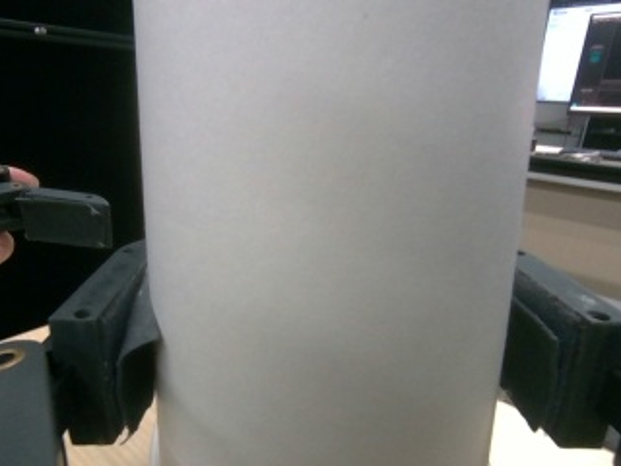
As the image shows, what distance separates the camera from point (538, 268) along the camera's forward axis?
84 millimetres

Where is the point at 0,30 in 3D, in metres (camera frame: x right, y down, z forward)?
(-0.716, -0.470, 0.916)

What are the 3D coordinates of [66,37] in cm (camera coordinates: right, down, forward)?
(-62.3, -50.0, 102.8)

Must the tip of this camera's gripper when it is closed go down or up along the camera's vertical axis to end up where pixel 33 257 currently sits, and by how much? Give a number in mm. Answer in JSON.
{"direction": "down", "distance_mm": 59}

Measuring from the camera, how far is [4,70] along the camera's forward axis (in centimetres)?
94.6

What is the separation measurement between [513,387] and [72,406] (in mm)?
79

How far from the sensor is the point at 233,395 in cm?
6.0

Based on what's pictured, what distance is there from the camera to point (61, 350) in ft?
0.20

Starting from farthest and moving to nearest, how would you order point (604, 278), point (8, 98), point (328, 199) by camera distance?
point (604, 278) > point (8, 98) > point (328, 199)

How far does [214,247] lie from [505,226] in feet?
0.14

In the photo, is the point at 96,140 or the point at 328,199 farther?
the point at 96,140

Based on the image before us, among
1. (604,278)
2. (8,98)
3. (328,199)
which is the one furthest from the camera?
(604,278)

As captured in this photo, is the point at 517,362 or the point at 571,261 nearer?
the point at 517,362

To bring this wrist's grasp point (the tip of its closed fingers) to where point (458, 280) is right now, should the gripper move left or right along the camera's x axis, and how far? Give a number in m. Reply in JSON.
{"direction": "right", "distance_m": 0.020}

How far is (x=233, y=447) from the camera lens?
62 millimetres

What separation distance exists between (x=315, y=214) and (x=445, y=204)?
1.7 centimetres

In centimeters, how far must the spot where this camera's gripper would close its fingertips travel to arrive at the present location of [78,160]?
122.0

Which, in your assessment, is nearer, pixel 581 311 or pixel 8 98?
pixel 581 311

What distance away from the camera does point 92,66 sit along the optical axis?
109.7 cm

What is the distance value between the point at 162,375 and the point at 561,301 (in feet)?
0.22

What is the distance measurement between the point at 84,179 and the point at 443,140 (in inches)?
50.65

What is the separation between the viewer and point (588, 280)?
1.43 meters

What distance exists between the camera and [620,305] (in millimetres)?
1383

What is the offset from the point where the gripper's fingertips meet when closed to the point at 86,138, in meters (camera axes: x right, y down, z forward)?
(-0.625, -0.270, 1.017)

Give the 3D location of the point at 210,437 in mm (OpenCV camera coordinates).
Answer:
(-15, 32, 64)

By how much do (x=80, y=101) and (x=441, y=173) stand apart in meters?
1.27

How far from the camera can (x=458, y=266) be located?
59 millimetres
